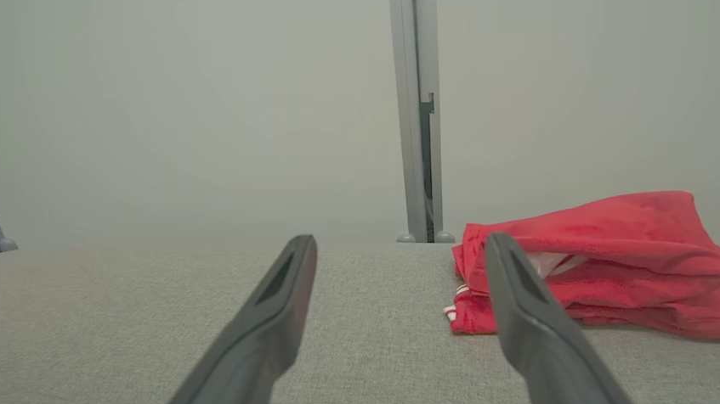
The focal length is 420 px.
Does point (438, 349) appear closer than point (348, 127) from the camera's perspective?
Yes

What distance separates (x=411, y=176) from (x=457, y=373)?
49.1 cm

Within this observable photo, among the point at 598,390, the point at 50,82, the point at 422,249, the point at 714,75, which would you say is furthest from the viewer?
the point at 50,82

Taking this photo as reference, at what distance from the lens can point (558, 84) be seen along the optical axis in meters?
0.634

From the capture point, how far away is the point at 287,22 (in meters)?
0.701

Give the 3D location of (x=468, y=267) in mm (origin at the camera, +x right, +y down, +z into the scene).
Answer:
(95, 58, 359)

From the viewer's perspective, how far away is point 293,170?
78.2 cm

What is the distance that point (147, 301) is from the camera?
0.423m

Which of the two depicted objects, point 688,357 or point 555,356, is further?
point 688,357

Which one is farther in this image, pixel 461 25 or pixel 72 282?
pixel 461 25

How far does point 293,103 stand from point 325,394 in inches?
22.08

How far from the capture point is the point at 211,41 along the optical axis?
736mm

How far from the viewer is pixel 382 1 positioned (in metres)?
0.659

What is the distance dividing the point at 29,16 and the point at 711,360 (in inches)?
41.78

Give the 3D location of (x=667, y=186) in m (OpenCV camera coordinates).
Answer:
(0.504, -0.026, 0.641)

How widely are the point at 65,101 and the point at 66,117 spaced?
0.102ft

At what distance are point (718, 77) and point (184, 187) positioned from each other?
0.927 m

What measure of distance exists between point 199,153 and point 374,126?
1.110ft

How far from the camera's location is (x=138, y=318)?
39.6 cm

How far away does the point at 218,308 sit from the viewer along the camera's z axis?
0.394 meters

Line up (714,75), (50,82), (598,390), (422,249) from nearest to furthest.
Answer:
(598,390) → (422,249) → (714,75) → (50,82)

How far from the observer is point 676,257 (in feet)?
0.888

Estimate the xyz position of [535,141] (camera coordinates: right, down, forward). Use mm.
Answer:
(290, -101, 673)
